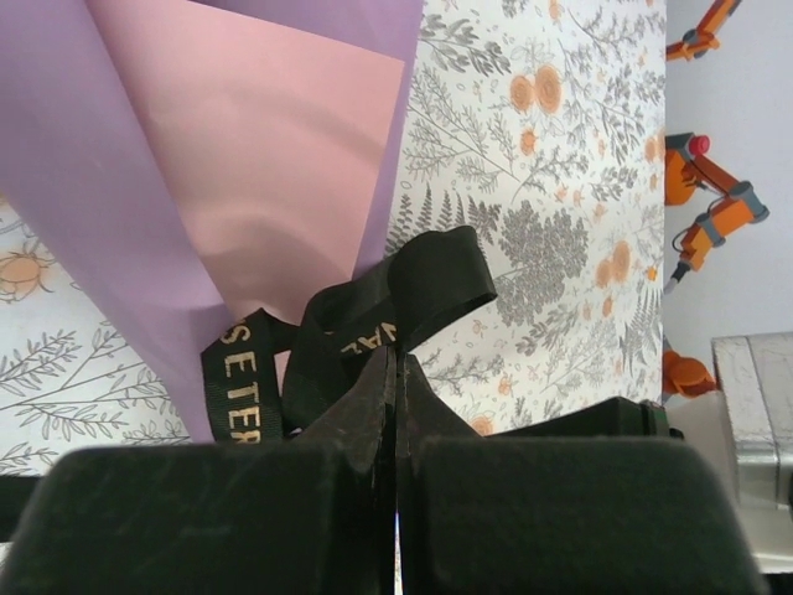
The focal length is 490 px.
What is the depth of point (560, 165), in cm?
44.0
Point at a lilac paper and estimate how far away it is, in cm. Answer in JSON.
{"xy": [81, 179], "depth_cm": 15.0}
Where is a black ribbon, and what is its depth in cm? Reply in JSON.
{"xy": [447, 284], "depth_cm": 16.6}
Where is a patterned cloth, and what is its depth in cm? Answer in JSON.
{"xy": [533, 143], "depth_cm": 41.0}
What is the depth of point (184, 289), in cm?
17.4
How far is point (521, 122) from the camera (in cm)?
39.5
